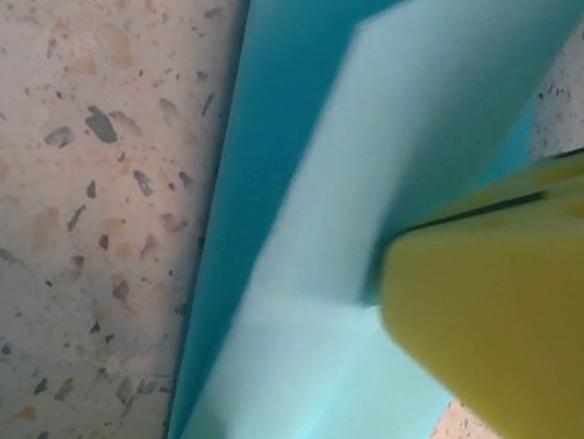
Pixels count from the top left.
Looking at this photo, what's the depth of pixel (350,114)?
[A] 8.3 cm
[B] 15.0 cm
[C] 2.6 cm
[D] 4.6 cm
A
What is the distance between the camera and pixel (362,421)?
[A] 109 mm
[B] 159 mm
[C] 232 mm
A
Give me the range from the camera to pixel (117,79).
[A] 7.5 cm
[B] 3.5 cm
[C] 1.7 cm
A
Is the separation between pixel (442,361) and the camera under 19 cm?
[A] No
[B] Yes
B
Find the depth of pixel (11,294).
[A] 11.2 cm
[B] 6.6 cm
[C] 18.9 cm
B
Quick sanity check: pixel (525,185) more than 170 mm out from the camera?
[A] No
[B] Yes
A
